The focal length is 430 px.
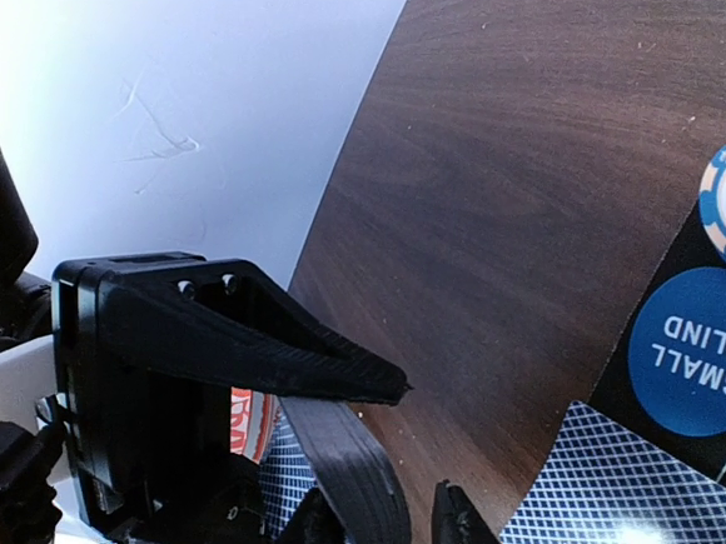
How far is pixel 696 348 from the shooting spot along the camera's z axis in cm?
9.2

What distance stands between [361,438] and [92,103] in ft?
1.40

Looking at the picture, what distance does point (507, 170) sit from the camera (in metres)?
0.19

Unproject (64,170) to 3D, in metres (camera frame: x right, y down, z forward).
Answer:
(-0.312, -0.106, 0.360)

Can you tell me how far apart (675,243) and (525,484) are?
0.332ft

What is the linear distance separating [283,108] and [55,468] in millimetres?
387

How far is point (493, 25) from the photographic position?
21.9 cm

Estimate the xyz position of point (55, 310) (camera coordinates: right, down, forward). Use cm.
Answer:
(-9.1, 1.1, 10.3)

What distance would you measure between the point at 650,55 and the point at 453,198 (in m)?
0.12

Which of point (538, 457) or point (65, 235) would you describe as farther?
point (65, 235)

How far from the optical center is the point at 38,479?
0.235 feet

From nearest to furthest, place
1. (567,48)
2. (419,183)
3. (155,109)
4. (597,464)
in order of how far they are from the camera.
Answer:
(597,464)
(567,48)
(419,183)
(155,109)

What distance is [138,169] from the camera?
1.282ft

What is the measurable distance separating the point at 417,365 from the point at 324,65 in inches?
12.97

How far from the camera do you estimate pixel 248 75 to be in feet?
1.26

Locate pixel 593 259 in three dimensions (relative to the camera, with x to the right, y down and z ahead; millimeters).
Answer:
(83, -5, 138)

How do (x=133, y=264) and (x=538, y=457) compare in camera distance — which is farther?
(x=538, y=457)

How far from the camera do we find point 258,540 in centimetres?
11.3

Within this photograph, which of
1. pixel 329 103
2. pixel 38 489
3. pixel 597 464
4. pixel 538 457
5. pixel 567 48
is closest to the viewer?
pixel 38 489

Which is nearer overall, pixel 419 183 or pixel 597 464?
pixel 597 464

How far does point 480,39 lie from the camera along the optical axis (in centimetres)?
23.0

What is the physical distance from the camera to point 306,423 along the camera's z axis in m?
0.09

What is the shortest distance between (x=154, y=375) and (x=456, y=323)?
133mm
